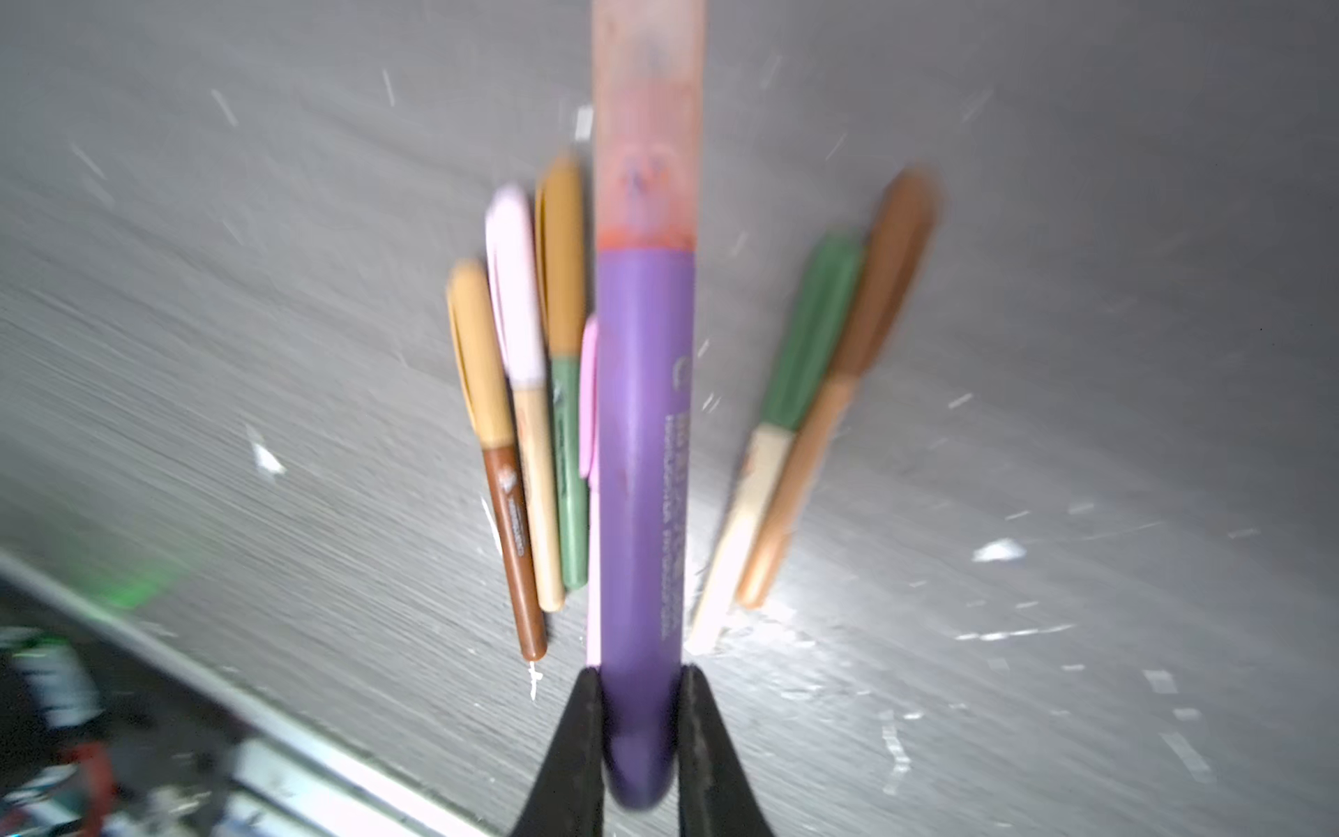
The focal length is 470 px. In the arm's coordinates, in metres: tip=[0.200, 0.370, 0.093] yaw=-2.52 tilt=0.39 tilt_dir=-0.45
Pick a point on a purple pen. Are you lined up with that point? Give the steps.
Purple pen: at (648, 33)
Going straight down, the gripper lands at: (651, 688)
Gap right in the image ≈ 0.003 m
Gap up in the image ≈ 0.101 m
Image right, in the arm's axes = (cos(yaw), sin(yaw)) = (cos(-2.52), sin(-2.52)) = (-0.813, -0.582)
Image up, in the arm's axes = (-sin(yaw), cos(yaw)) = (0.582, -0.813)
Move = gap right · image right + gap up · image up = 0.003 · (-0.813, -0.582) + 0.101 · (0.582, -0.813) = (0.056, -0.084) m
Target = tip + move = (0.200, 0.370) + (0.056, -0.084) = (0.256, 0.286) m
Distance to move = √(0.056² + (-0.084)²) = 0.101 m
Lined up (within 0.02 m)? 0.101 ≥ 0.02, so no
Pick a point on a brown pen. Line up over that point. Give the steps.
Brown pen: at (909, 213)
Going straight down, the gripper lands at: (651, 688)
Gap right in the image ≈ 0.063 m
Gap up in the image ≈ 0.103 m
Image right, in the arm's axes = (cos(yaw), sin(yaw)) = (cos(-2.52), sin(-2.52)) = (-0.813, -0.582)
Image up, in the arm's axes = (-sin(yaw), cos(yaw)) = (0.582, -0.813)
Move = gap right · image right + gap up · image up = 0.063 · (-0.813, -0.582) + 0.103 · (0.582, -0.813) = (0.009, -0.120) m
Target = tip + move = (0.200, 0.370) + (0.009, -0.120) = (0.209, 0.250) m
Distance to move = √(0.009² + (-0.120)²) = 0.120 m
Lined up already (within 0.02 m)? 0.120 ≥ 0.02, so no
